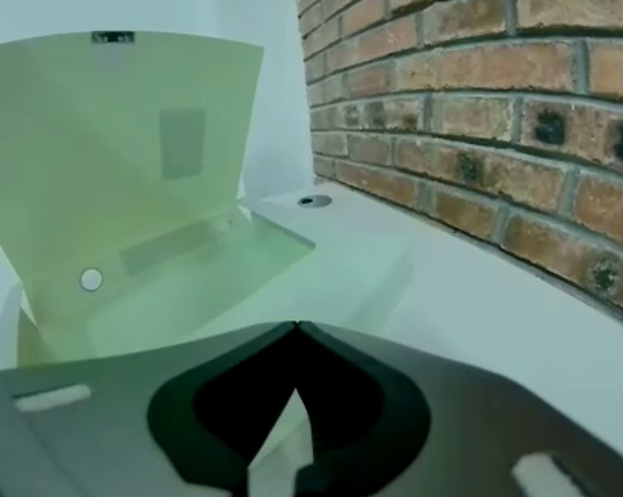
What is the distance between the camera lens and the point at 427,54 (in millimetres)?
212

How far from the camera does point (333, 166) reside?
506 millimetres

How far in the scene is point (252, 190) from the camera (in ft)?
1.90

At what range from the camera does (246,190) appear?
1.877ft

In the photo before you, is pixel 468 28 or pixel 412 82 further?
pixel 412 82

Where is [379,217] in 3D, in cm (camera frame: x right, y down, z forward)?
(10.9, -4.8, 35.8)

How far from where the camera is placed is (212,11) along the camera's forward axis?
34.6cm

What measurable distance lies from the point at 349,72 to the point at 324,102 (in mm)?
108

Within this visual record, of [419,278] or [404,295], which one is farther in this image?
[419,278]

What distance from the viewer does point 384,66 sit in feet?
0.91

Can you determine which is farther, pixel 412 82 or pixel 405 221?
pixel 405 221

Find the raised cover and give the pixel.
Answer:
(95, 135)

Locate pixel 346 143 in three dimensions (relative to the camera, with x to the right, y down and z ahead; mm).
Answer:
(72, -212, 434)

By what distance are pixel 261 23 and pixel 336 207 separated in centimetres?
48.2

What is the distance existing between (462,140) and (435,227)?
0.13 meters

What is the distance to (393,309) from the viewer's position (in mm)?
197

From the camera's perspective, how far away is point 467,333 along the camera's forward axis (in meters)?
0.17

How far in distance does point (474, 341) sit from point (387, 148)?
0.984 ft
